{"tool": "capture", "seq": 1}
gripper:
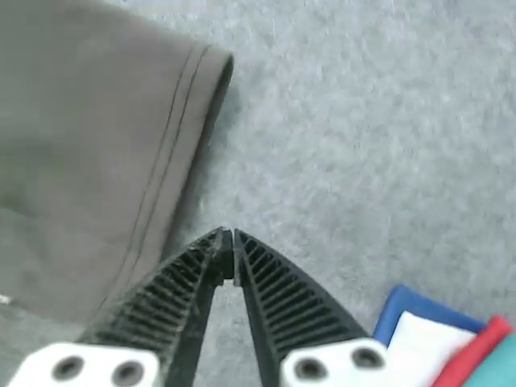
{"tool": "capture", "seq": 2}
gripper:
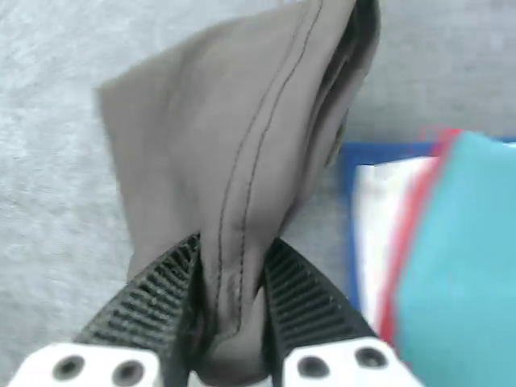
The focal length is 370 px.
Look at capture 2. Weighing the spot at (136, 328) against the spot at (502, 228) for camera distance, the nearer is the spot at (136, 328).
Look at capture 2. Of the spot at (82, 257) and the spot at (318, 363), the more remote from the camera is the spot at (82, 257).
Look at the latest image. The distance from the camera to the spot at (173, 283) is ninety-nine millimetres.
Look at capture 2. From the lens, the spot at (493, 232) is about one hundred eighty-three millimetres away.
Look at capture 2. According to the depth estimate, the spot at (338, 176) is two hundred thirty-seven millimetres from the camera.
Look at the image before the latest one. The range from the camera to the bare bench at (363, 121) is two hundred twenty-two millimetres.
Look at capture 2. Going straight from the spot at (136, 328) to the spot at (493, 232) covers one hundred seventy-six millimetres.
